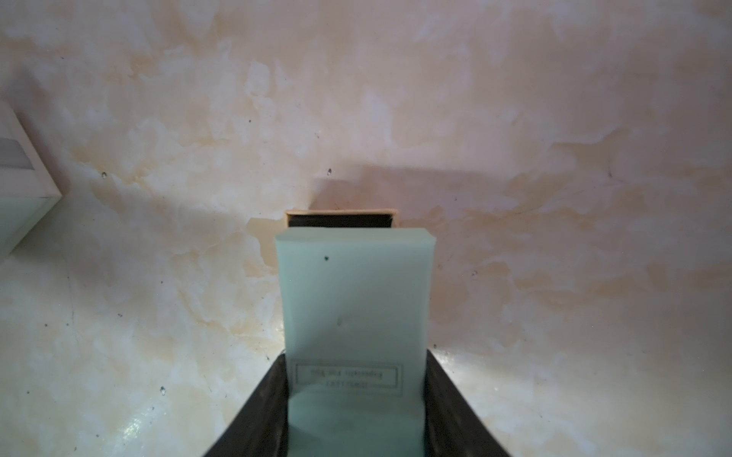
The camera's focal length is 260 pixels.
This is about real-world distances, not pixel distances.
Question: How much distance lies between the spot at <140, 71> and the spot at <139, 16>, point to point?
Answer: 2.9 cm

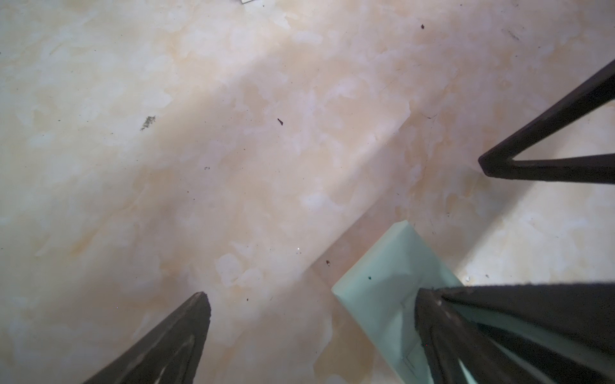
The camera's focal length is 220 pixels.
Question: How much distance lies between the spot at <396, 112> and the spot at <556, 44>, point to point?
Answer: 16.3 cm

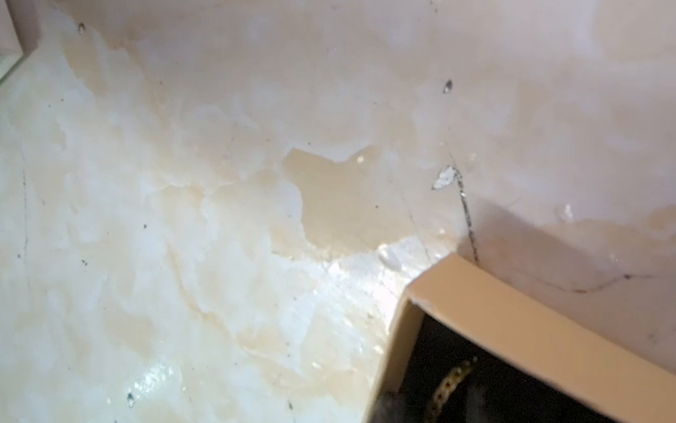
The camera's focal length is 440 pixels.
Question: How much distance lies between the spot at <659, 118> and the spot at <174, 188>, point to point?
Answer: 14.4 cm

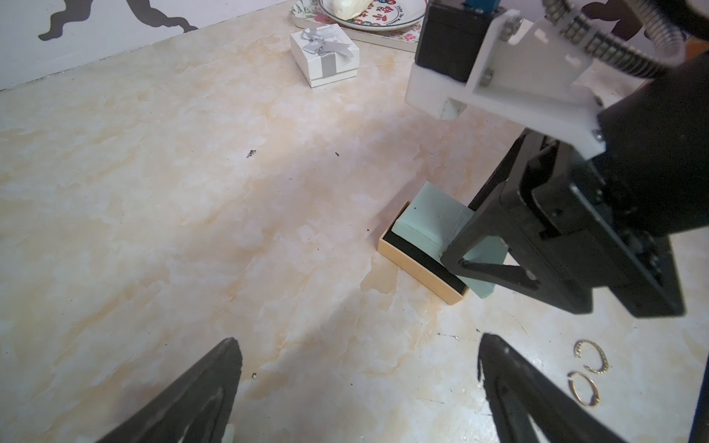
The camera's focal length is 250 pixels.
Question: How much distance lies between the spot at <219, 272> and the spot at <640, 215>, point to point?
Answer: 26.3 cm

